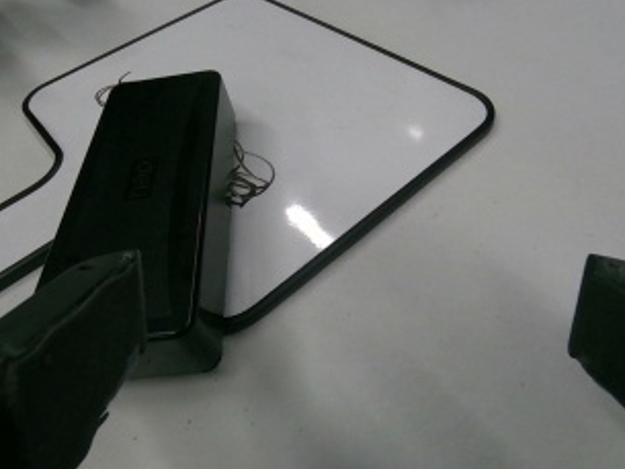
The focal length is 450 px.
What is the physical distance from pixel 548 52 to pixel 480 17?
0.154ft

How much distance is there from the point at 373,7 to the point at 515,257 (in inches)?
7.52

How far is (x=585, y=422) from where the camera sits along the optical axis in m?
0.12

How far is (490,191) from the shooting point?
17.1 cm

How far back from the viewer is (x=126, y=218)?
0.14 m

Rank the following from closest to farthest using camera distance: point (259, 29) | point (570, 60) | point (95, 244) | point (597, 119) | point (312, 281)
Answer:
point (95, 244), point (312, 281), point (597, 119), point (570, 60), point (259, 29)

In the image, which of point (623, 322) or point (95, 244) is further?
point (95, 244)

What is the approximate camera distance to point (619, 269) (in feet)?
0.26

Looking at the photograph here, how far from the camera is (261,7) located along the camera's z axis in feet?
0.93

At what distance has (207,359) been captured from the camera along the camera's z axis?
132 mm

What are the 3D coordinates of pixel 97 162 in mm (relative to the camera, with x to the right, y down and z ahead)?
(-77, -26, 159)

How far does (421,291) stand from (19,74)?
279 mm

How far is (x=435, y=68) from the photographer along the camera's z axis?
224 mm

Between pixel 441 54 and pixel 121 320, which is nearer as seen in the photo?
pixel 121 320

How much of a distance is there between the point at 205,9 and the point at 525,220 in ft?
0.80

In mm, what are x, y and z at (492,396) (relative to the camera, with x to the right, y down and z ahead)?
(51, 46, 125)

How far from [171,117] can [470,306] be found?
0.421 ft

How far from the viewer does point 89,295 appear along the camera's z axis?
0.07 m

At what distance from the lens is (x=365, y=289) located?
151 millimetres

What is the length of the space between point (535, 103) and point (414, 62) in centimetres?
6.4

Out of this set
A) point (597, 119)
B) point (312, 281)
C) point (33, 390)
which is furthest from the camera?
point (597, 119)

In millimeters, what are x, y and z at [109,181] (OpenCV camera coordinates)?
(-70, -18, 153)

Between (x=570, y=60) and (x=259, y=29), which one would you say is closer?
(x=570, y=60)
